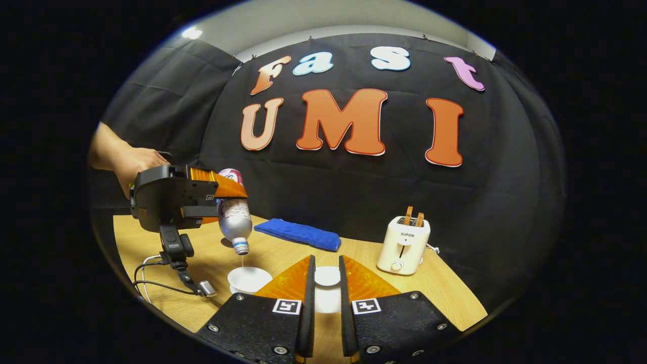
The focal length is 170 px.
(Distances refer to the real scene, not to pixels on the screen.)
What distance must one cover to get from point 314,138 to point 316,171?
0.503 feet

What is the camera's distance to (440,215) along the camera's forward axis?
1.585ft

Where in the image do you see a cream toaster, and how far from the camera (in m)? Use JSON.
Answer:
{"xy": [404, 244], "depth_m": 0.336}

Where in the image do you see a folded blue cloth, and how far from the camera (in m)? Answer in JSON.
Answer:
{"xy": [298, 233], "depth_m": 0.608}

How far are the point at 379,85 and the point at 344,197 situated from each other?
0.54 metres

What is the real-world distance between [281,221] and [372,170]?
477mm

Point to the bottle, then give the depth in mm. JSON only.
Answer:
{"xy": [235, 222], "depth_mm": 234}

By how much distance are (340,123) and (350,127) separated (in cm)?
4.4

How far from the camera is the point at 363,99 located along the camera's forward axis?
1.750 ft

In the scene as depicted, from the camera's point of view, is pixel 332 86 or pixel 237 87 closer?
pixel 332 86

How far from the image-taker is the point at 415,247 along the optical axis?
1.084 ft

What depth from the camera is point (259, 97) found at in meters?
0.74

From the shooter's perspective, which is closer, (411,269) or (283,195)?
(411,269)

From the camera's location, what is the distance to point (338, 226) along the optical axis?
649mm

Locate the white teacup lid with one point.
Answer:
(327, 276)

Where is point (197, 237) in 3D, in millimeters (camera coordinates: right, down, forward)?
(-469, 213, 426)

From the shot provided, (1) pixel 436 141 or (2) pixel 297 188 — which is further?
(2) pixel 297 188

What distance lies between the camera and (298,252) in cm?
48.9

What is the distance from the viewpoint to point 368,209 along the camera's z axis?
593mm

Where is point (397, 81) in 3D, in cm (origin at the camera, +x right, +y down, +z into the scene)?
(29.2, -48.4, 47.5)

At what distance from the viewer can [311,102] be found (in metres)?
0.62
